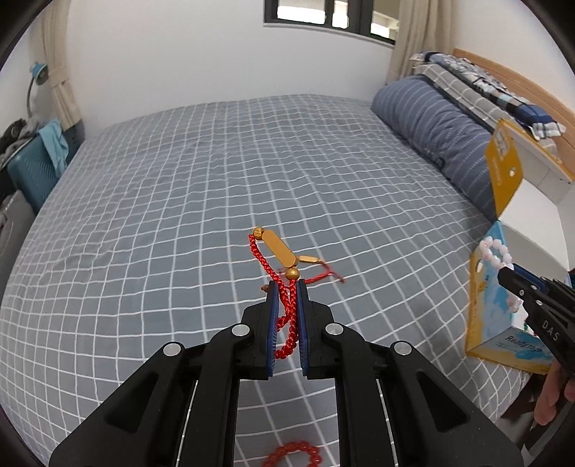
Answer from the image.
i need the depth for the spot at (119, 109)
698 mm
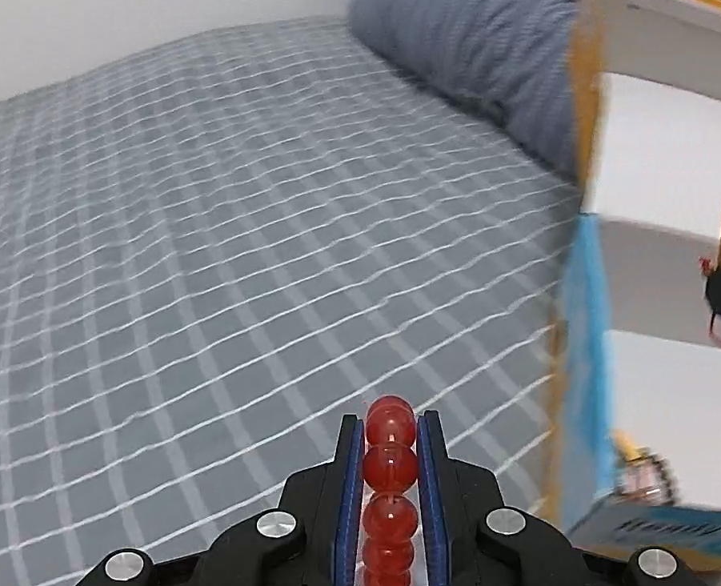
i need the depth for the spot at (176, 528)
277 mm
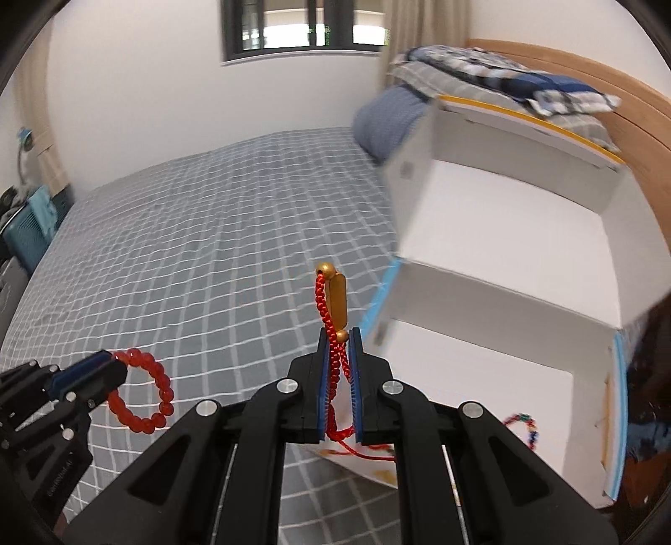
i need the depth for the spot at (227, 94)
808 mm
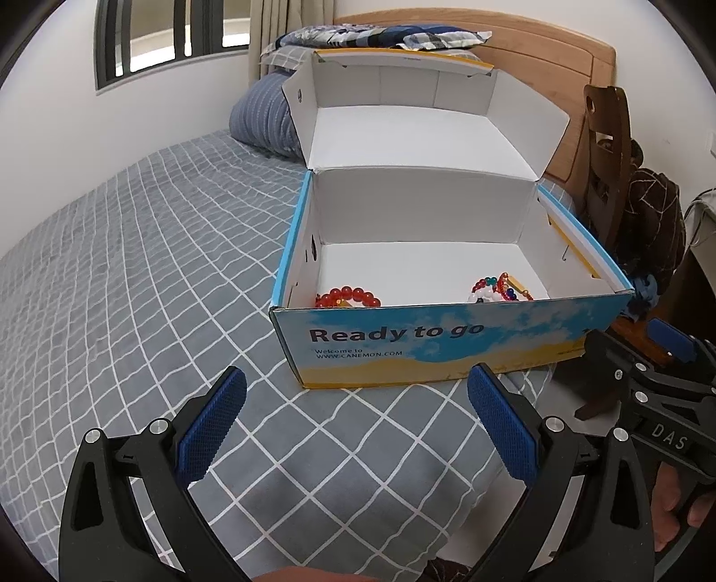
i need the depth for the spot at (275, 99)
634 mm
